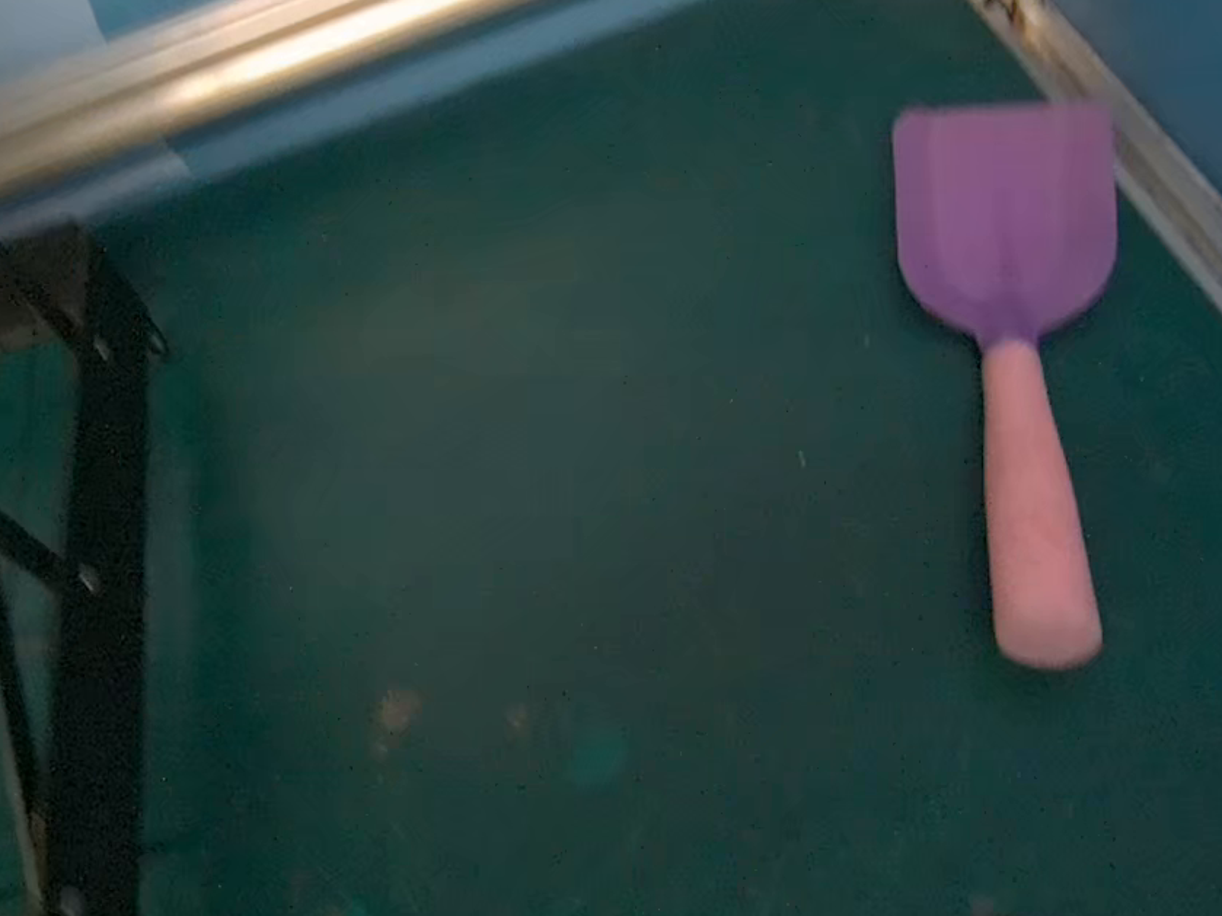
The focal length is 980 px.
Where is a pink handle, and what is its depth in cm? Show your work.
Pixel: (1021, 356)
Opposite edges: (1002, 342), (1054, 670)
Apparent span = sqrt((1054 - 1002)^2 + (670 - 342)^2) = 332 px
True span: about 9.8 cm
Distance = focal length * true span / apparent span = 980 * 9.8 / 332 = 28.9 cm
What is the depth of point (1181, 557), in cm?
28.2
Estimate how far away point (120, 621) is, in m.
0.317
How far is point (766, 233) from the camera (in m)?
0.376
